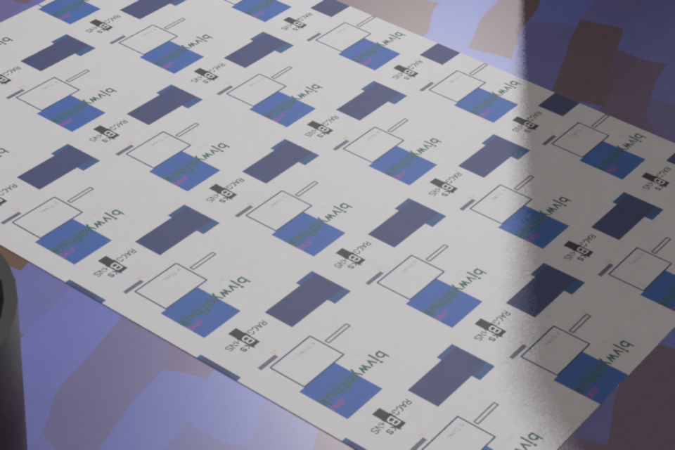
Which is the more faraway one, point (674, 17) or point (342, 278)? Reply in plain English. Of the two, point (674, 17) and point (342, 278), the farther is point (674, 17).
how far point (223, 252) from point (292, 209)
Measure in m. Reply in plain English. The real-world distance between point (223, 252) and point (292, 209) is approximately 0.034 metres.
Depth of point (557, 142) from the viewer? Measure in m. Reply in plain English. From the lens, point (557, 142) is about 0.610 metres away.
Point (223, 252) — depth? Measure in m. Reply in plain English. The distance between the lens and point (223, 252) is 0.543 metres.
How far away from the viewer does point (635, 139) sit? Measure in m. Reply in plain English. Point (635, 139) lies at roughly 0.615 metres from the camera.
